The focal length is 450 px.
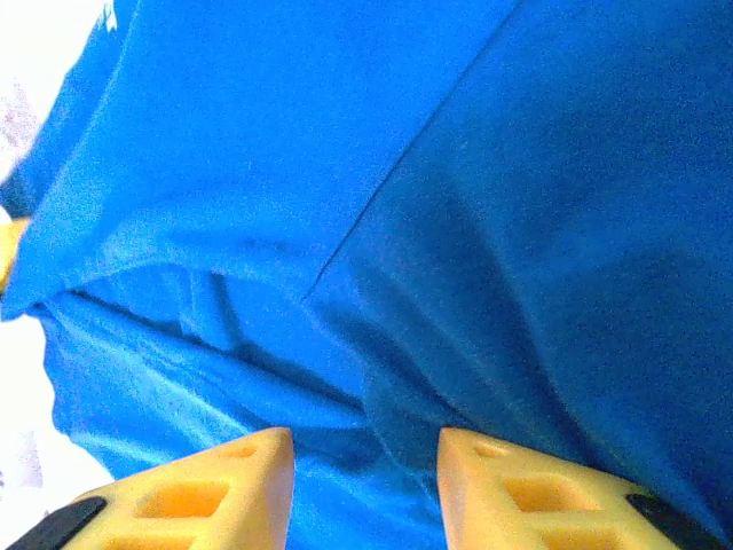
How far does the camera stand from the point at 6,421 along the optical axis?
590 mm

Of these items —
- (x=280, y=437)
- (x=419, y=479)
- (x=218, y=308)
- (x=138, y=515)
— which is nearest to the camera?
(x=138, y=515)

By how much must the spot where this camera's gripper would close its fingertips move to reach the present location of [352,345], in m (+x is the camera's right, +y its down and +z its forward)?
(-0.004, -0.019, 0.016)

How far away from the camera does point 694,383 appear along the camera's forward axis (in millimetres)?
66

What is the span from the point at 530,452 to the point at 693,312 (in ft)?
0.113

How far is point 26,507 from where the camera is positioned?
1.947 feet

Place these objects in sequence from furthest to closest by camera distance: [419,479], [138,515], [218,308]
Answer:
1. [218,308]
2. [419,479]
3. [138,515]

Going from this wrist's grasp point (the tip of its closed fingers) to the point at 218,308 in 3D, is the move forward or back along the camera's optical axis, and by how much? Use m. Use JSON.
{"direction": "forward", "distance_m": 0.056}

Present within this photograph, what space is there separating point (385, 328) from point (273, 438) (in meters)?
0.034

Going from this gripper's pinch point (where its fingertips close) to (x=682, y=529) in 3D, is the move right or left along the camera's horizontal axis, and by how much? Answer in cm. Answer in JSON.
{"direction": "right", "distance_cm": 3.9}

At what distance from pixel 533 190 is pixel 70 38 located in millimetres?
287

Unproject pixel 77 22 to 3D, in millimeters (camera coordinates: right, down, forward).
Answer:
(-155, -138, 238)

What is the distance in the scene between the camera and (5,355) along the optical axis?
0.560 metres

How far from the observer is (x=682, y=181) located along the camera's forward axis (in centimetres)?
6.4

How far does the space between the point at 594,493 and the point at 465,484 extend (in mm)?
20

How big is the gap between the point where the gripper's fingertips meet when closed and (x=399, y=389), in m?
0.016

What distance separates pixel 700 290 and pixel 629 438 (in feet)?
0.085

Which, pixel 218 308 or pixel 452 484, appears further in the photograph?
pixel 218 308

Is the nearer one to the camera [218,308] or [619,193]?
[619,193]

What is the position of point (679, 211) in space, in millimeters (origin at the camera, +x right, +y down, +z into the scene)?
(45, -10, 64)

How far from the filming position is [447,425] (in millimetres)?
98

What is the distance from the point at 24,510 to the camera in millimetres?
593

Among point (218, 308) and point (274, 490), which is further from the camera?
point (218, 308)

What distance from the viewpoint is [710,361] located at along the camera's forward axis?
6.4 centimetres

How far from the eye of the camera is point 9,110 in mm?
394

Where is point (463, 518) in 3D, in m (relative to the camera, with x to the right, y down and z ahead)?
(0.017, 0.042, 0.079)
